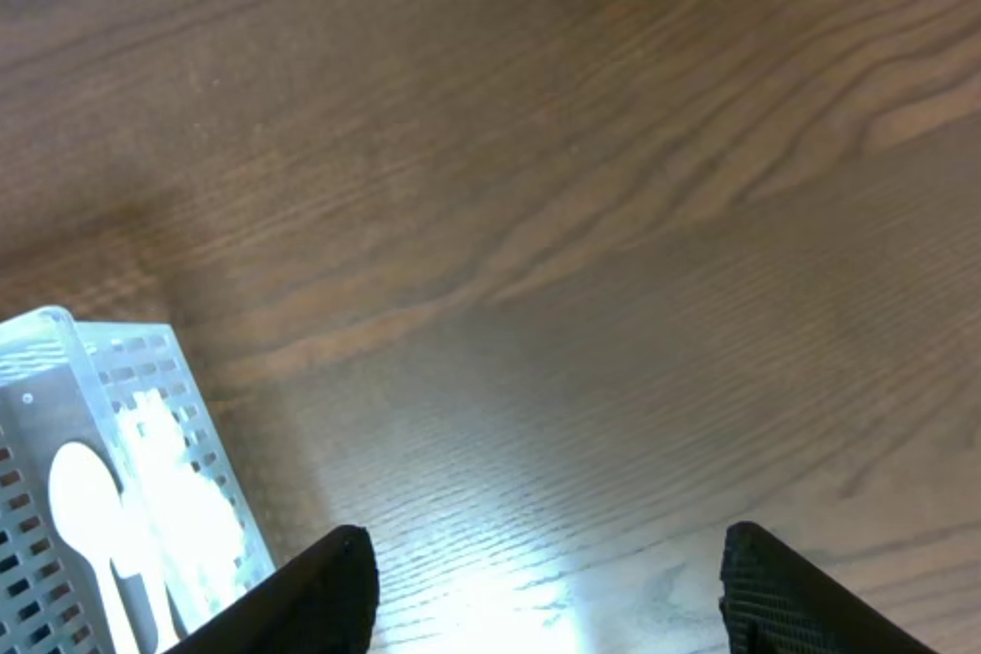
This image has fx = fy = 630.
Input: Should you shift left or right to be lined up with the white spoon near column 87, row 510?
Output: left
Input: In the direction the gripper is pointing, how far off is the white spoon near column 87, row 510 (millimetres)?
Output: approx. 204 mm
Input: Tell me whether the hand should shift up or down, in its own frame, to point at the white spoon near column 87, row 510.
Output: down
